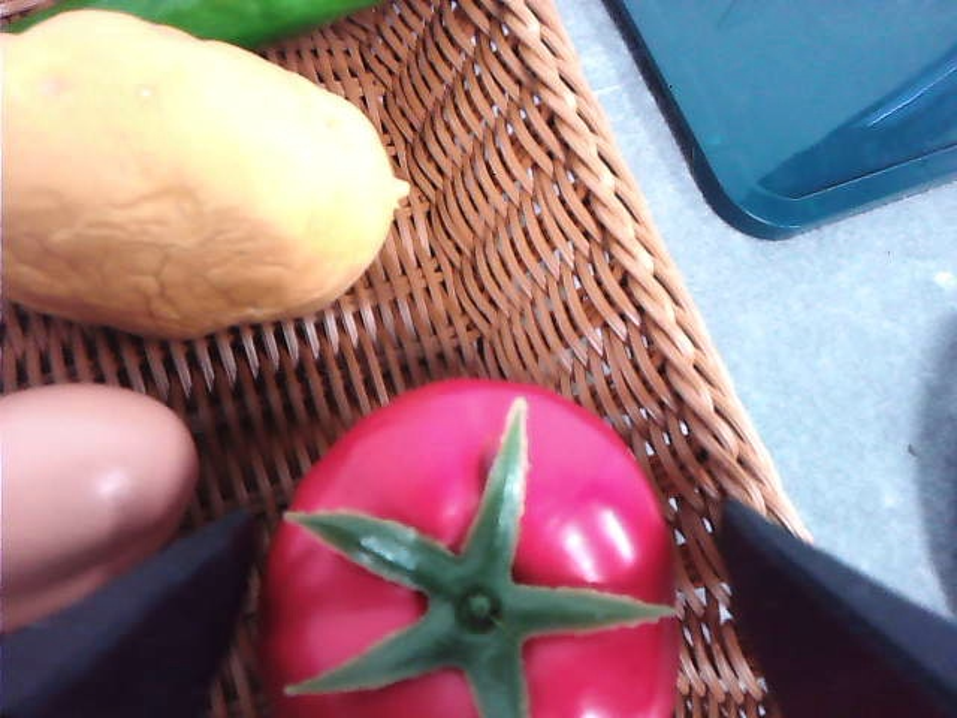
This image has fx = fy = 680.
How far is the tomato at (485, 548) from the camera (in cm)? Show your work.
Actual size ~ 6.8 cm
Opposite edges: (271, 548), (670, 548)
Size in the image = 670 - 271 = 399 px
Distance from the camera = focal length * actual size / size in the image = 680 * 6.8 / 399 = 11.6 cm
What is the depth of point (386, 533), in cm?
10.4
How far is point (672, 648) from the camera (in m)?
0.115
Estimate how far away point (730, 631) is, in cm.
14.4
